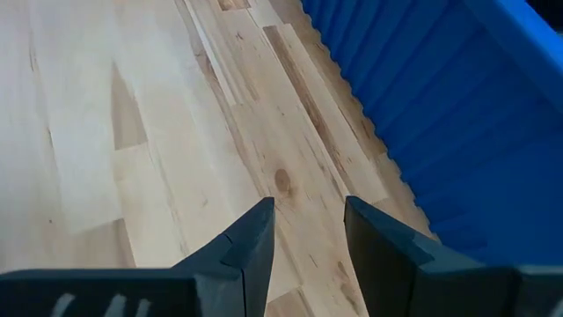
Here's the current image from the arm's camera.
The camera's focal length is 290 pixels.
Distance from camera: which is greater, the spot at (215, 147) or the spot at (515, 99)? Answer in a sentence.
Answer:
Checking the spot at (215, 147) against the spot at (515, 99), the farther from the camera turns out to be the spot at (215, 147).
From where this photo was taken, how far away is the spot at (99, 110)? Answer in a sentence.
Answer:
As far as I can tell, the spot at (99, 110) is 29.9cm from the camera.
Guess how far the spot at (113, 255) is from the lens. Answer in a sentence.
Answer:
The spot at (113, 255) has a depth from the camera of 24.5cm.
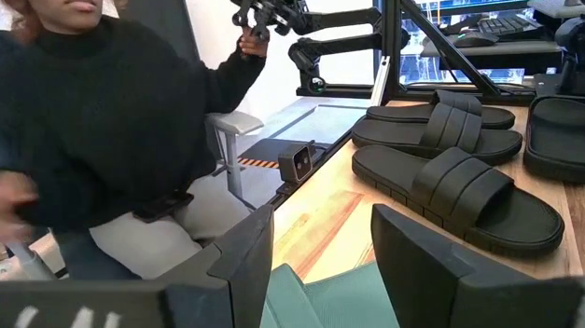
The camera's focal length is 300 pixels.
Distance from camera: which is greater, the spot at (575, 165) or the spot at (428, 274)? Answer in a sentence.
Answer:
Checking the spot at (575, 165) against the spot at (428, 274), the farther from the camera turns out to be the spot at (575, 165).
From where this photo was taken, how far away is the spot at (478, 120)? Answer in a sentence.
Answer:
As far as I can tell, the spot at (478, 120) is 45.8cm from the camera.
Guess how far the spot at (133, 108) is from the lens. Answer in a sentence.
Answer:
The spot at (133, 108) has a depth from the camera of 55.7cm.
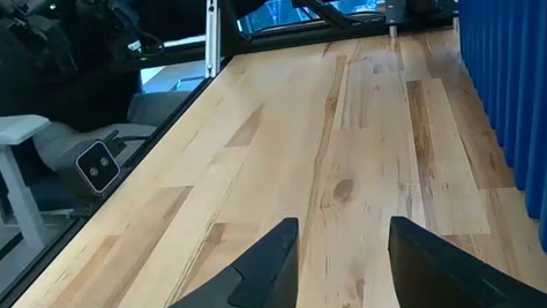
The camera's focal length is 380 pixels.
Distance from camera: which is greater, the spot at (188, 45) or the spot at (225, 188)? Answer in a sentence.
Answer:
Checking the spot at (188, 45) against the spot at (225, 188), the farther from the camera turns out to be the spot at (188, 45).
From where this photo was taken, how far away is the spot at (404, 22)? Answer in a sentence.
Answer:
As far as I can tell, the spot at (404, 22) is 63.8cm from the camera.
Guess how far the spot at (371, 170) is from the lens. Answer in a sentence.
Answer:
The spot at (371, 170) has a depth from the camera of 34.0cm.
